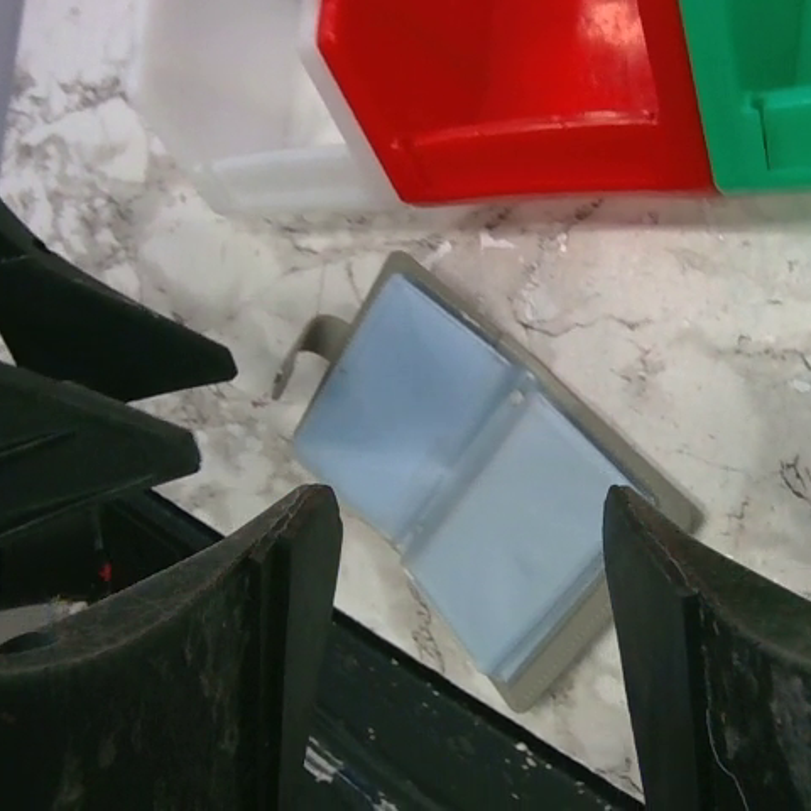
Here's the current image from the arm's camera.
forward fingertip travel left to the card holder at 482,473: 7.9 centimetres
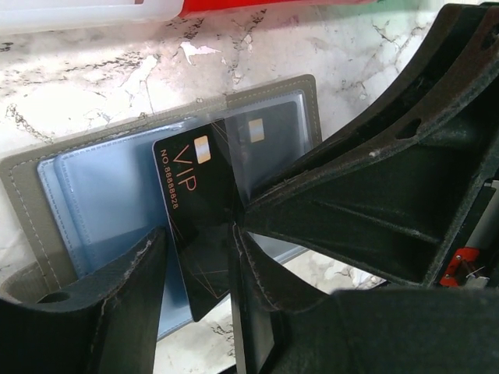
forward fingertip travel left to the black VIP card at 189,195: 1.4 centimetres
